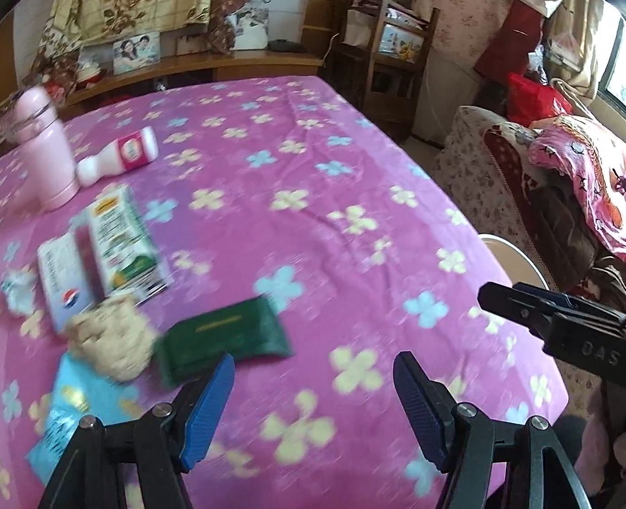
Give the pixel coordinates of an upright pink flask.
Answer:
(47, 157)

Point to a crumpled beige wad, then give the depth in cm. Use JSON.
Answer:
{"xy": [109, 340], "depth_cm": 12.7}

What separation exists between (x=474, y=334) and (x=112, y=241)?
0.321 meters

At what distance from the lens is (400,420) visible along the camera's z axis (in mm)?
158

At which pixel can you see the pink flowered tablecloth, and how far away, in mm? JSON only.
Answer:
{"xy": [313, 193], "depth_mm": 299}

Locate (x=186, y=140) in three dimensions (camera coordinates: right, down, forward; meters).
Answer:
(-0.185, -0.173, 0.350)

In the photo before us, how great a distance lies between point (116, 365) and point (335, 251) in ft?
0.651

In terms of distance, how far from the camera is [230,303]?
7.80 inches

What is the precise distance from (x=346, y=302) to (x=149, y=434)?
0.176 metres

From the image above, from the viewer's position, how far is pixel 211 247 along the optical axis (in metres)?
0.230

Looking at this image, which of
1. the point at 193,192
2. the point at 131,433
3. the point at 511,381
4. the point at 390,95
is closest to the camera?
the point at 131,433

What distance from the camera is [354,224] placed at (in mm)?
277

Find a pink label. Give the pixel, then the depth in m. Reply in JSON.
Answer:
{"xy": [123, 155], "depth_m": 0.260}

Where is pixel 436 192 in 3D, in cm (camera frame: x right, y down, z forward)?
(17.5, -9.1, 35.6)

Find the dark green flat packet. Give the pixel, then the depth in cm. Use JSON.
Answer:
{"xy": [223, 335], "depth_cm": 16.7}

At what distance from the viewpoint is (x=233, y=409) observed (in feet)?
0.488

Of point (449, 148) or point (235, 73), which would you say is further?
point (235, 73)

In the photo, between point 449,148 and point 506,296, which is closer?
point 506,296

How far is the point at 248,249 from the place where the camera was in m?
0.234

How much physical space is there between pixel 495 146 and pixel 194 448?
2.998 feet

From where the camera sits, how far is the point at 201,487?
0.362ft

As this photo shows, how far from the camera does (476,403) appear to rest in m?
0.170

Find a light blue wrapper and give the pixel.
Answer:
[74, 407]
